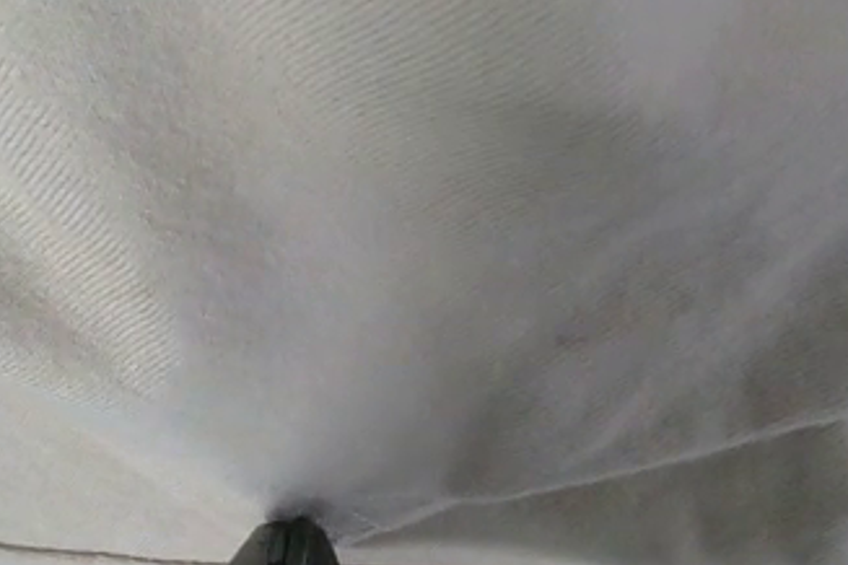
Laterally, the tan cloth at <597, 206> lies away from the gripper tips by 2.9 cm right.
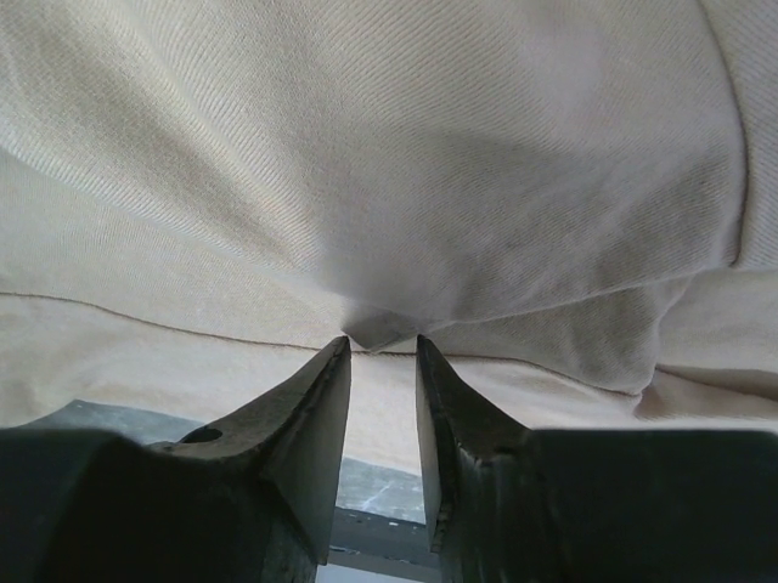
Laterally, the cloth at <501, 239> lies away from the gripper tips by 2.8 cm right.
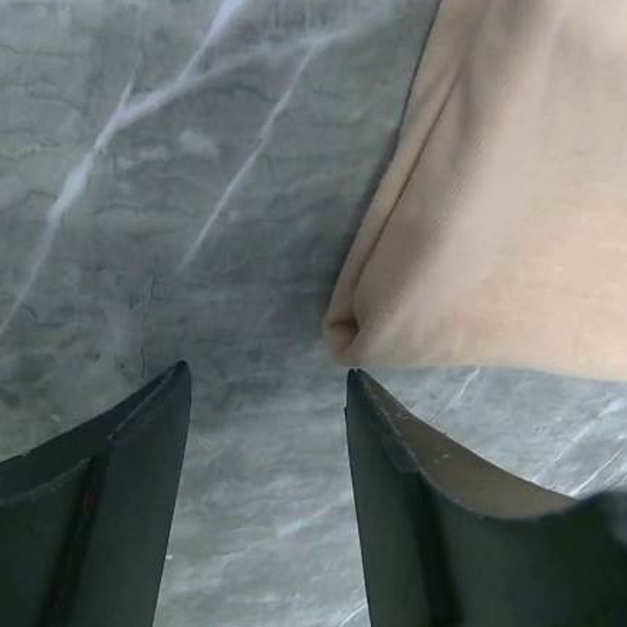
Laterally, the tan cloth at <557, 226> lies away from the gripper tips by 8.0 cm right.
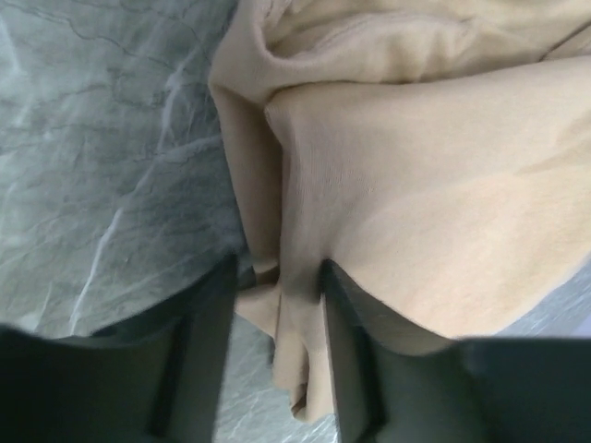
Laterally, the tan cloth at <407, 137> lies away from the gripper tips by 4.3 cm right.
